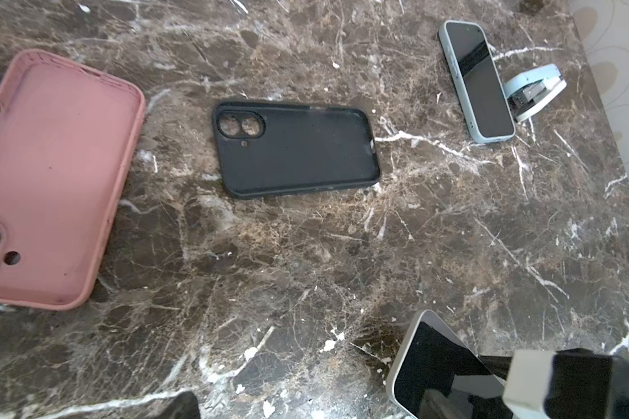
If we cropped this photo down to only its right half, would the pink case @ x=38, y=184 still be in it?
no

To set a cup down right next to the pink case @ x=38, y=184, which side of the image should it go on, left or right?
left

